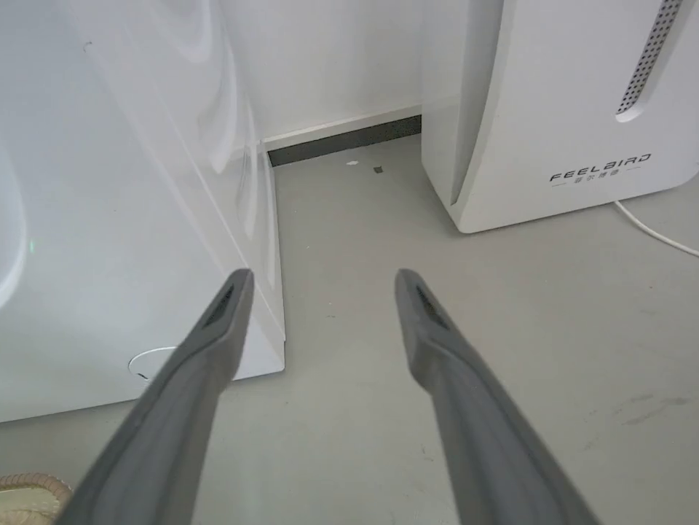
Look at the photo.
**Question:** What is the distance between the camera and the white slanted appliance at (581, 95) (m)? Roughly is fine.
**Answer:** roughly 0.41 m

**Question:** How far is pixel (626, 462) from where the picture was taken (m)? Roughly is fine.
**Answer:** roughly 0.38 m

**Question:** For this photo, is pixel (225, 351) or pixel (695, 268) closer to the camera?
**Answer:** pixel (225, 351)

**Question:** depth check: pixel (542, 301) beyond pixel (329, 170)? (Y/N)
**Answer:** N

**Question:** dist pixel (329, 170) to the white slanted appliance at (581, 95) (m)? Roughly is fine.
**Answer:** roughly 0.48 m

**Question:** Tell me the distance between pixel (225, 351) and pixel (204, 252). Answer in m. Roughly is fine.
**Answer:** roughly 0.22 m

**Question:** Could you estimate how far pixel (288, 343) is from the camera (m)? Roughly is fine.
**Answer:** roughly 0.52 m

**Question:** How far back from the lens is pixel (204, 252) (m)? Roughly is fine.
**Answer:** roughly 0.28 m

